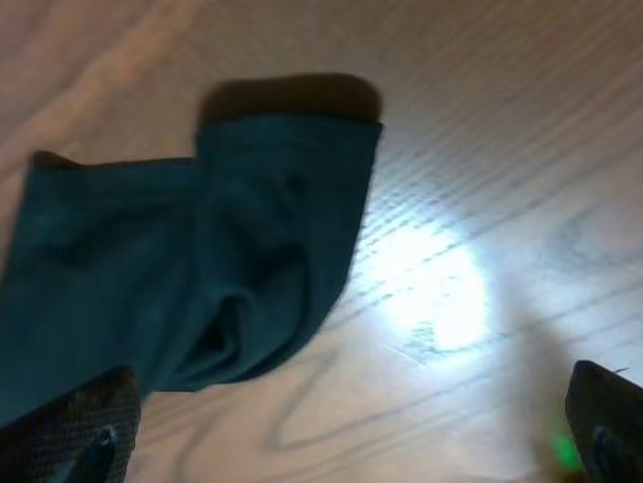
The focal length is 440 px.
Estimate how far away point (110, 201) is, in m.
0.230
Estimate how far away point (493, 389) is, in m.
0.272
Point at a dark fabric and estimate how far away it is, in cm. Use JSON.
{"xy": [180, 256], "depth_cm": 23.2}
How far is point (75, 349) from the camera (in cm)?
25.2
